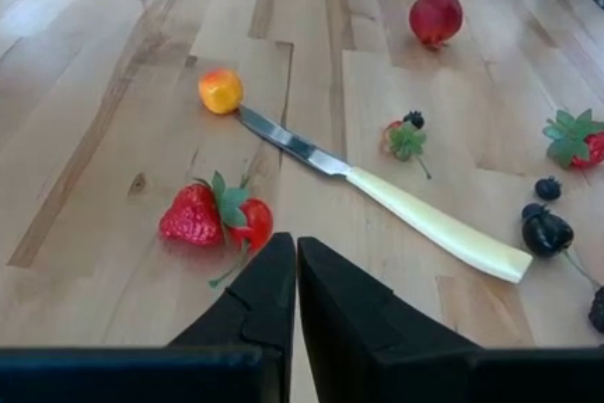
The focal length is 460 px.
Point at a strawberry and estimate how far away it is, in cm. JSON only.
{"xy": [579, 135], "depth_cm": 30.4}
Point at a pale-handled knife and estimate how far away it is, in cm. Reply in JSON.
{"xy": [505, 261], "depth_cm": 23.5}
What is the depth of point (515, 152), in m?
0.323
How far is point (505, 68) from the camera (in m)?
0.411
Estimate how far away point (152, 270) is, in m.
0.230
